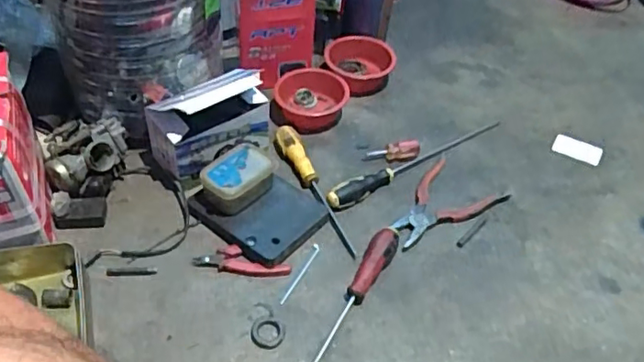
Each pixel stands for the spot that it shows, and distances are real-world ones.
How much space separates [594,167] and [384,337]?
0.479 m

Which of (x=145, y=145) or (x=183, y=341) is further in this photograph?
(x=145, y=145)

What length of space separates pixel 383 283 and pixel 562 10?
865 millimetres

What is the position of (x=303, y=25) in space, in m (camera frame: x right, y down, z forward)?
(-0.034, -0.253, 0.959)

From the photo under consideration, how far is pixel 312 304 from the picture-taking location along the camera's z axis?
29.61 inches

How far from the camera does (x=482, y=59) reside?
3.777 ft

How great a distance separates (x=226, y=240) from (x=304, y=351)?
190mm

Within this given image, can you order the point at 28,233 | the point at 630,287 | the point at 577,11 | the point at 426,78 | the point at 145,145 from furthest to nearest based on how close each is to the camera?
the point at 577,11 → the point at 426,78 → the point at 145,145 → the point at 630,287 → the point at 28,233

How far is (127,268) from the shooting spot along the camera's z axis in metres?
0.768

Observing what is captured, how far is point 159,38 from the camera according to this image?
0.811 metres

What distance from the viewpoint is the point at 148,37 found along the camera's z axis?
795 mm

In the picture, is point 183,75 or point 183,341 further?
point 183,75

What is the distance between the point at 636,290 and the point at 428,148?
1.104ft

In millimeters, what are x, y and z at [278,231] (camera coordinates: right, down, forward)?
(-62, 68, 799)

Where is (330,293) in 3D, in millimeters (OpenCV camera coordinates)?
(8, 145, 764)

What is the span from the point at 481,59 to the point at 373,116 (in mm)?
270

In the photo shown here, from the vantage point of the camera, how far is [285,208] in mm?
853

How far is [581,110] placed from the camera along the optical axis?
3.520 ft

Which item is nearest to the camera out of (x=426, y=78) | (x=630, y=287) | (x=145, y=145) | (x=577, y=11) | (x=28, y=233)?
(x=28, y=233)

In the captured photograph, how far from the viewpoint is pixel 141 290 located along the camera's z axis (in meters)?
0.749

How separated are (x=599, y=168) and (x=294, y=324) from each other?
56.1 centimetres

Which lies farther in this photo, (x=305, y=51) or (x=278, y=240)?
(x=305, y=51)

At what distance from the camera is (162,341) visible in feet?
2.301
